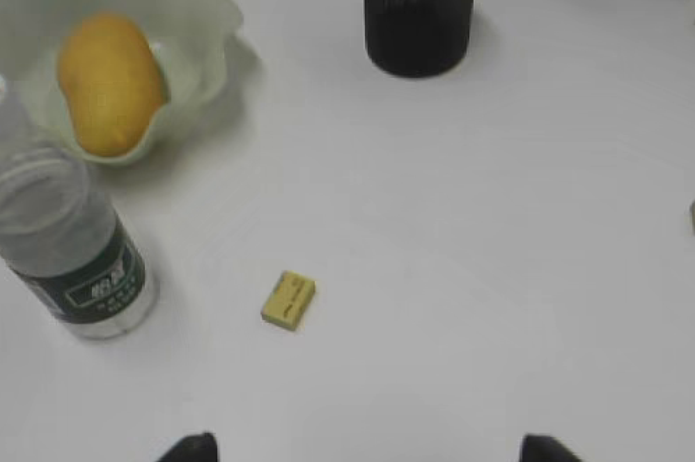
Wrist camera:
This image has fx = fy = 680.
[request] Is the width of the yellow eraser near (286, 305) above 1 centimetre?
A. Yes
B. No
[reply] A. Yes
